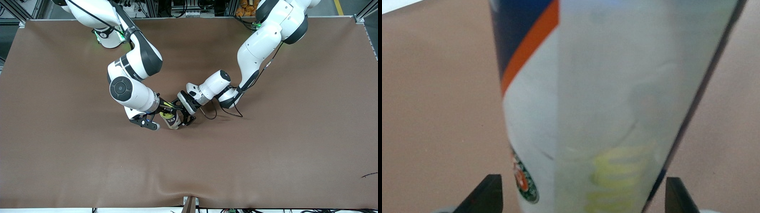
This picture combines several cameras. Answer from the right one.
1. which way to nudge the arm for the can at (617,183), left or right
right
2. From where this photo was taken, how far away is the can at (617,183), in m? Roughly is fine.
0.11
